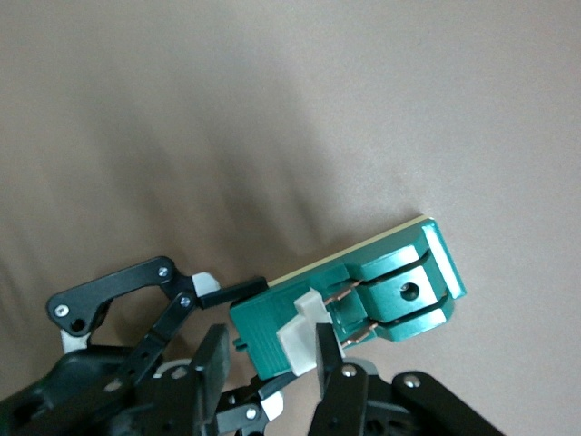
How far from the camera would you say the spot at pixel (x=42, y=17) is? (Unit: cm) 21.1 cm
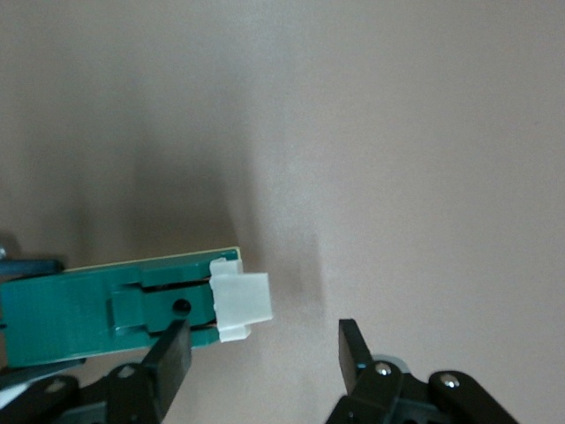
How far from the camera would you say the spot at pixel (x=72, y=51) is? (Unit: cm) 20.1 cm
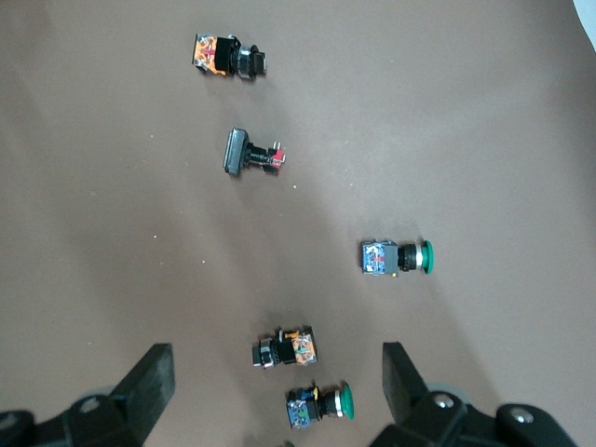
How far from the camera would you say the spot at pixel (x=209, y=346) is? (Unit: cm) 45.5 cm
